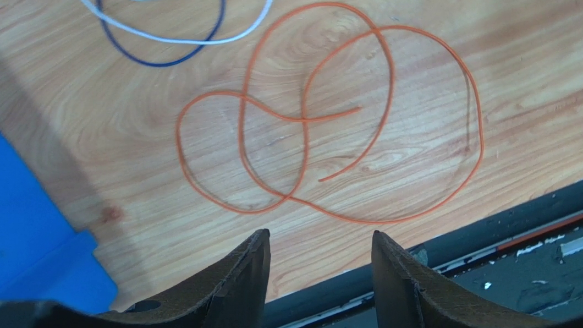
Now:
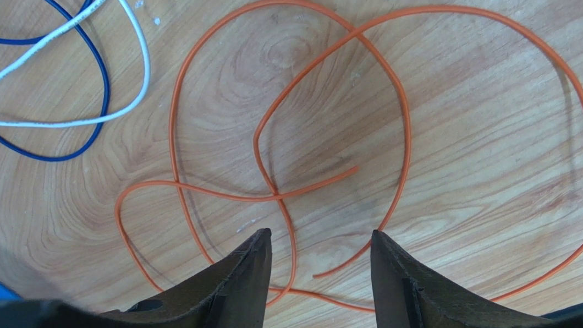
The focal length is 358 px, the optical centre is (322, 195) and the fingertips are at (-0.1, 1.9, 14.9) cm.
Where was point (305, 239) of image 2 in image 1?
[313, 156]
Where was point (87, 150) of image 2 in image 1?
[180, 63]
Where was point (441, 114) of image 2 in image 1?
[410, 87]
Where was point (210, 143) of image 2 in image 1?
[272, 76]
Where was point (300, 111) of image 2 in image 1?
[334, 68]
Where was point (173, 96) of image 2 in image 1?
[259, 41]
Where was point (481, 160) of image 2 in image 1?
[425, 118]
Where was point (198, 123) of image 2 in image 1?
[269, 62]
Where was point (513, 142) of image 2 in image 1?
[442, 110]
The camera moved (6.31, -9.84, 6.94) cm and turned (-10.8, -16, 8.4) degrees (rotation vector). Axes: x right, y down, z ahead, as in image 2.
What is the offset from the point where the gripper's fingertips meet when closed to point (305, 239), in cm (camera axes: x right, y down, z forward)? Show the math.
Match in image 1: (313, 156)
Lens distortion: small
Without the rotation = (313, 156) rotated by (10.8, 16, -8.4) degrees = (405, 77)
Disparity in y = 77 - 239 = -162 px
Pixels from centre = 77 - 195 = -118 px
Depth = (focal length * move down - pixels from centre * move ahead) / disparity = (358 * (-9.84) - (-118) * 6.94) / (-162) = (-3522.72 - (-818.92)) / (-162) = -2703.8 / (-162) = 16.7 cm
Right of the camera = (x - centre x) * depth / focal length = (305 - 322) * 16.7 / 358 = -0.8 cm
Down from the camera = (y - centre y) * depth / focal length = (239 - 195) * 16.7 / 358 = 2.1 cm
From the fingertips = (right, down, depth) - fingertips = (-0.8, 2.1, 16.7) - (-0.1, 1.9, 14.9) = (-0.7, 0.2, 1.8) cm
If I closed now, would that point be between the fingertips? maybe
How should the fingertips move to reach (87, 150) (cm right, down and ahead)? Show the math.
Match in image 1: (180, 63)
Lens distortion: small
Without the rotation = (180, 63) rotated by (10.8, 16, -8.4) degrees = (257, 10)
Disparity in x = 257 - 87 = 170 px
Pixels from centre = 257 - 322 = -65 px
Depth = (focal length * move right - pixels from centre * move ahead) / disparity = (358 * 6.31 - (-65) * 6.94) / 170 = (2258.98 - (-451.1)) / 170 = 2710.08 / 170 = 15.9 cm
Right of the camera = (x - centre x) * depth / focal length = (87 - 322) * 15.9 / 358 = -10.4 cm
Down from the camera = (y - centre y) * depth / focal length = (150 - 195) * 15.9 / 358 = -2.0 cm
From the fingertips = (right, down, depth) - fingertips = (-10.4, -2.0, 15.9) - (-0.1, 1.9, 14.9) = (-10.3, -3.9, 1.0) cm
If I closed now, would that point be between the fingertips? no
